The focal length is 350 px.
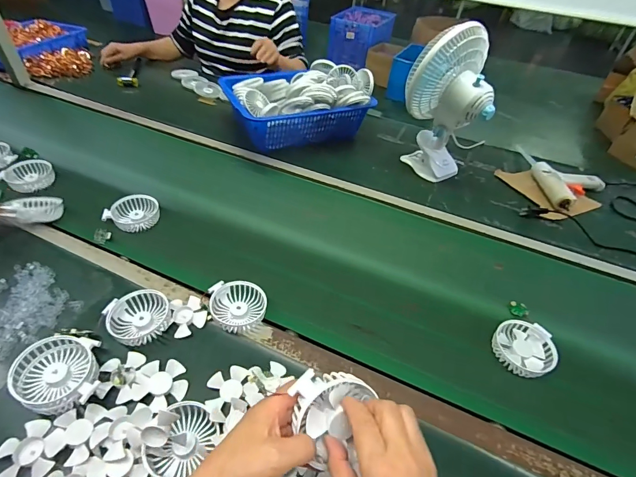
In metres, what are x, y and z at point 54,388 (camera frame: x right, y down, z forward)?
(-0.347, 0.198, 0.453)

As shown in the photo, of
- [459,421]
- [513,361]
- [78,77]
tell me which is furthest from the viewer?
[78,77]

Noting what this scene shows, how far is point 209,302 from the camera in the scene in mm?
576

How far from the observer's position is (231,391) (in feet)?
1.61

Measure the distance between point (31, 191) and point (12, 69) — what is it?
2.387ft

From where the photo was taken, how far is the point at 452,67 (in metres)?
0.79

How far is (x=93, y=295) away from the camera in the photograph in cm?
59.2

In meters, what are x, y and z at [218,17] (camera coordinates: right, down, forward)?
(-0.377, -0.834, 1.346)

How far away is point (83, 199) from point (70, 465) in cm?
62.5

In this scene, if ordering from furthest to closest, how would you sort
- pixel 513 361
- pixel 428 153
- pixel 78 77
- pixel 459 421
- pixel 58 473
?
pixel 78 77, pixel 428 153, pixel 513 361, pixel 459 421, pixel 58 473

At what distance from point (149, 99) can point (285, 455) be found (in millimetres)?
1312

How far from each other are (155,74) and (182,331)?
109.7 cm

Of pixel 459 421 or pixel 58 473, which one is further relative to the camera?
pixel 459 421

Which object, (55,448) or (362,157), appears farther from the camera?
(362,157)

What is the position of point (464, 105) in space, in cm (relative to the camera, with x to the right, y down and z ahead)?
(32.8, -29.6, 81.0)

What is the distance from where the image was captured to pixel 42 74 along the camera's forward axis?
4.127 feet

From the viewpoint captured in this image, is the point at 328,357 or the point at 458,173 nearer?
the point at 328,357

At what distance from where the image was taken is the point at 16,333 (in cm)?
52.8

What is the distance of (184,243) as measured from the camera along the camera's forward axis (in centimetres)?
76.3

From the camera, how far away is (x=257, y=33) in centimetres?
131.3

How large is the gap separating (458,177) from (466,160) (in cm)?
10.2

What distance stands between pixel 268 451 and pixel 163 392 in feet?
0.88

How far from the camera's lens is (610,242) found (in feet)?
2.81
